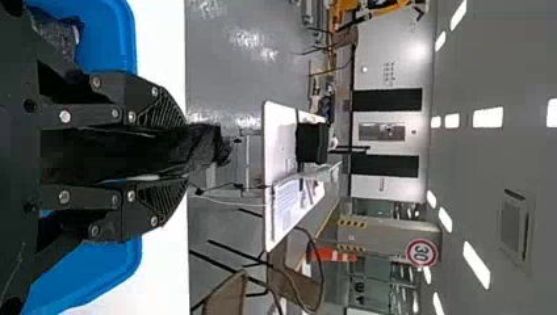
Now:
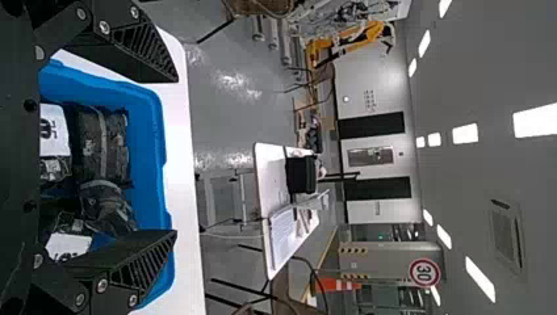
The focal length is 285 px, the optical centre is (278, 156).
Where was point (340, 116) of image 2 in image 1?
[356, 86]
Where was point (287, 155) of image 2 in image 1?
[299, 120]
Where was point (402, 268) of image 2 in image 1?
[399, 246]
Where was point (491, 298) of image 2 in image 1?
[486, 284]
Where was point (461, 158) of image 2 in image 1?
[479, 143]
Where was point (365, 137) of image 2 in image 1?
[379, 111]
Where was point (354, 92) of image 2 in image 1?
[373, 62]
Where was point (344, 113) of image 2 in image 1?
[361, 84]
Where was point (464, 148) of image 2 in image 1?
[484, 133]
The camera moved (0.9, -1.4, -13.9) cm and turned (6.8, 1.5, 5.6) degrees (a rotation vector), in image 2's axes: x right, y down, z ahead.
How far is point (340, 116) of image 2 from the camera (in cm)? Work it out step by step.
In image 1: (356, 86)
Lens distortion: small
With the camera's turn undone = (356, 86) rotated by (-6.8, -1.5, -5.6) degrees = (341, 115)
Disparity in x = 341 − 340 = 1 px, too small to triangulate
Estimated depth ≈ 981.5 cm
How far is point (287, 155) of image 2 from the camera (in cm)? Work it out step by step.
In image 1: (299, 120)
Lens distortion: small
With the camera's turn undone = (299, 120) rotated by (-6.8, -1.5, -5.6) degrees = (289, 152)
Disparity in y = 152 − 155 = -3 px, too small to triangulate
Estimated depth ≈ 164.5 cm
